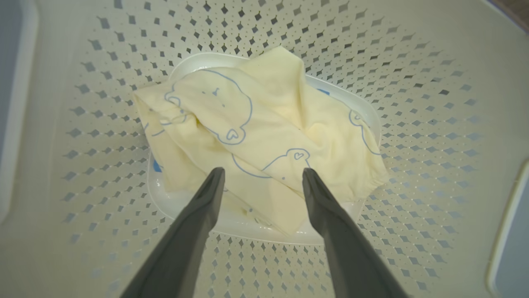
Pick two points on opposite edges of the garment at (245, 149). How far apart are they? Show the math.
Actual size ≈ 20.2 cm
Opposite edges: (164, 180), (352, 111)
Size in the image = √((352 - 164)² + (180 - 111)²) = 200 px
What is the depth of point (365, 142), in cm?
20.8
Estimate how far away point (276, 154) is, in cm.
19.2
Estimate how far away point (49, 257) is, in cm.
10.2
